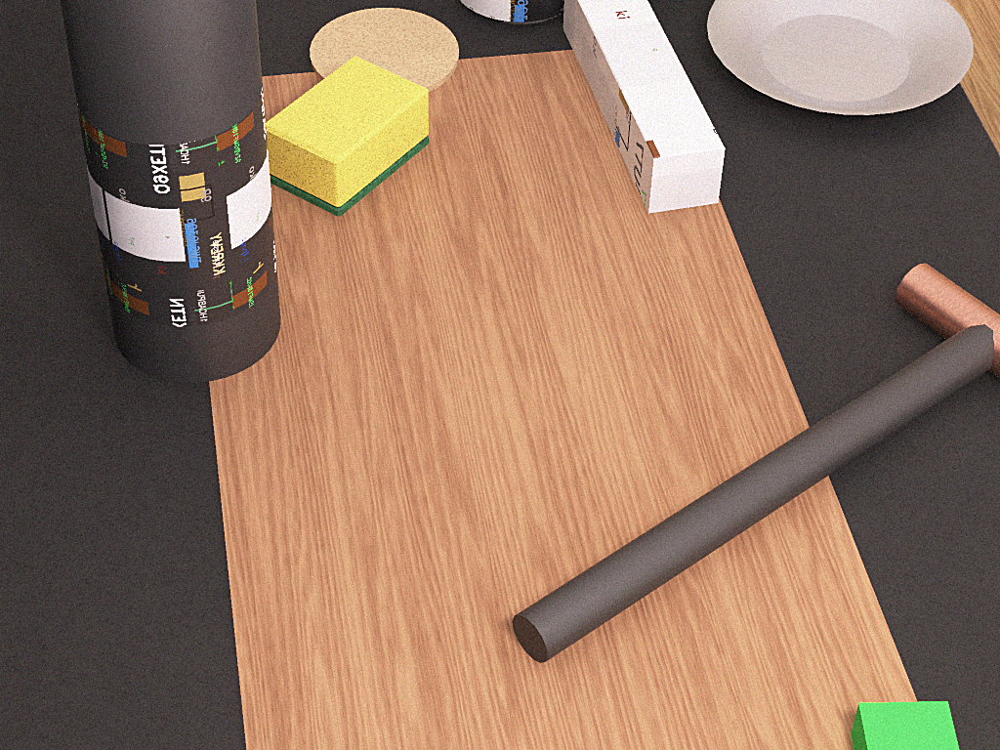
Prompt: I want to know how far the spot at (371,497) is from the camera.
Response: 0.97 meters

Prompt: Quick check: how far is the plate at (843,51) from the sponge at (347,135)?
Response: 0.33 meters

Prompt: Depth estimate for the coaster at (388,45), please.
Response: 1.23 meters

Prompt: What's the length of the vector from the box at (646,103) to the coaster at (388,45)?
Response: 0.19 meters

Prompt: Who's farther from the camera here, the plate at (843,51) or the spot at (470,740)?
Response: The plate at (843,51)

